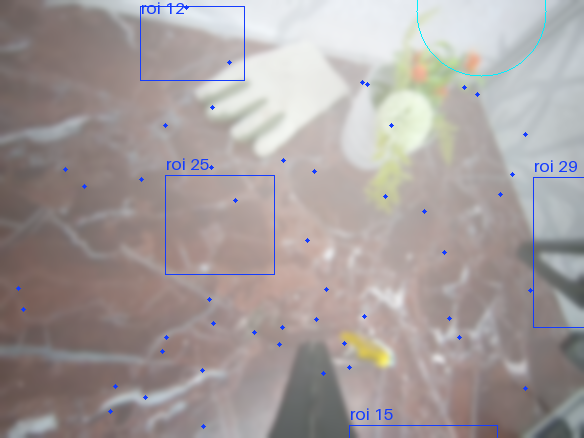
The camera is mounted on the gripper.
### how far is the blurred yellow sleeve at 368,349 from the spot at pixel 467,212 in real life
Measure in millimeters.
362

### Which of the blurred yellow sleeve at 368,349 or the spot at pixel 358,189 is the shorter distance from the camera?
blurred yellow sleeve at 368,349

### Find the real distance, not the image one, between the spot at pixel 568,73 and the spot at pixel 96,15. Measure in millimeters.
926

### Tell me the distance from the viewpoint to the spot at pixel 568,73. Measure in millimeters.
515

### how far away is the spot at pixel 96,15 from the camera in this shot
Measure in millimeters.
367

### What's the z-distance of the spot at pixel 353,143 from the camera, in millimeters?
385

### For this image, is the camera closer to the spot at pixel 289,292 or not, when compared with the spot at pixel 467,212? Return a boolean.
True

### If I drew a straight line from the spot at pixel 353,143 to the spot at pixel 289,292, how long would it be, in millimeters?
234

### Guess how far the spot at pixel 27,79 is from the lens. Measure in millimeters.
317

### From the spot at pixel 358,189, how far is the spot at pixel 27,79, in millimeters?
452

